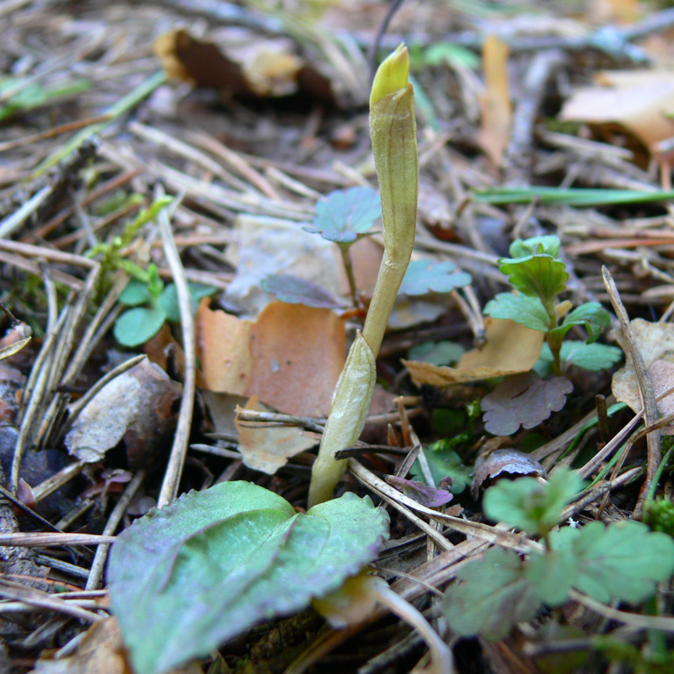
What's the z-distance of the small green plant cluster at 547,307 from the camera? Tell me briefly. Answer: Approximately 4.3 in.
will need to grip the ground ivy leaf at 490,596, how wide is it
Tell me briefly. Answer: Around 0.4 in across.
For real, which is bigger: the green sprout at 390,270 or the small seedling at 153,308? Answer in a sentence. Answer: The green sprout is bigger in reality.
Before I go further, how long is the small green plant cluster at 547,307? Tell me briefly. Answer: Estimated 0.9 in.
